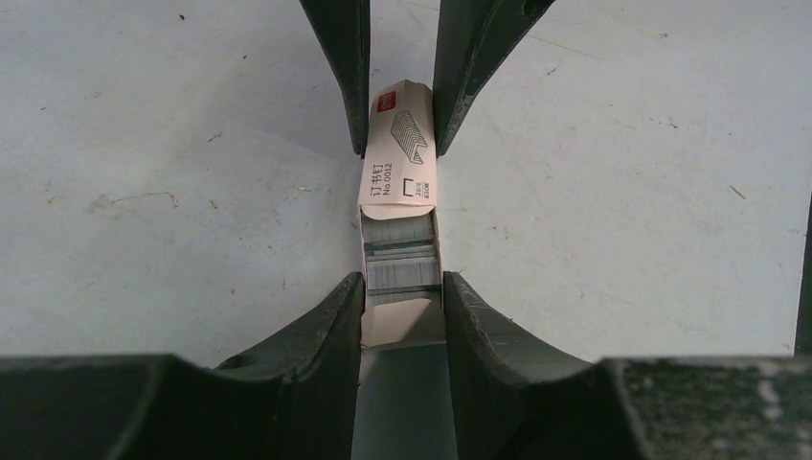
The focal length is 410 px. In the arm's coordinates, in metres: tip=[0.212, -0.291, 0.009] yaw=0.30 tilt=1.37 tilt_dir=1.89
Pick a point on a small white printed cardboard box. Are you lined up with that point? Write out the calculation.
Small white printed cardboard box: at (404, 323)
Going straight down, the gripper lands at: (403, 280)
Offset right in the picture: about 0.001 m
Offset up in the picture: about -0.018 m
Picture right, in the arm's axes = (cos(yaw), sin(yaw)) = (cos(0.30), sin(0.30)) = (0.955, 0.296)
Picture up, in the arm's axes = (-sin(yaw), cos(yaw)) = (-0.296, 0.955)
Move = offset right * picture right + offset up * picture up = 0.001 * (0.955, 0.296) + (-0.018) * (-0.296, 0.955) = (0.006, -0.017) m
New position = tip + move = (0.212, -0.291) + (0.006, -0.017) = (0.218, -0.308) m
Length of the move = sqrt(0.006^2 + (-0.017)^2) = 0.018 m
Lined up (within 0.02 m)? 0.018 < 0.02, so yes
